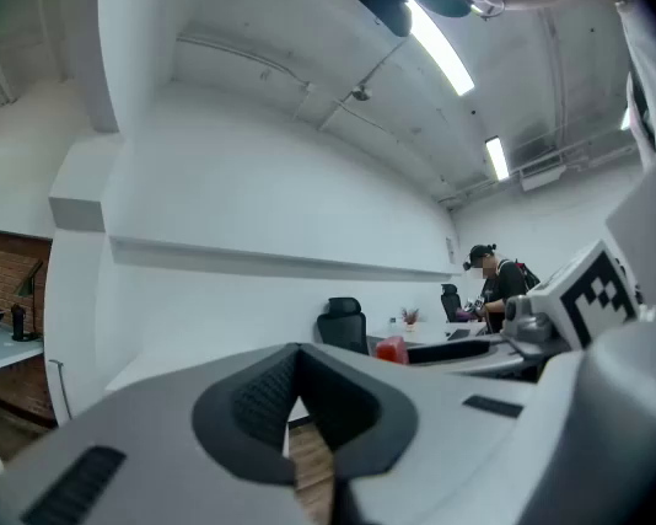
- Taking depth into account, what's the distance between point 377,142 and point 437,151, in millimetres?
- Around 1039 millimetres.
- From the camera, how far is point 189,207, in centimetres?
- Looks like 96.2 centimetres.
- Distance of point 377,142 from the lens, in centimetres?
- Close to 211.6 centimetres.
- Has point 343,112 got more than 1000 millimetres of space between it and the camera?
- yep
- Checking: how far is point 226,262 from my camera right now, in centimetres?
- Close to 119.8 centimetres.
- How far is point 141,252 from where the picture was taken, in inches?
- About 33.5 inches.
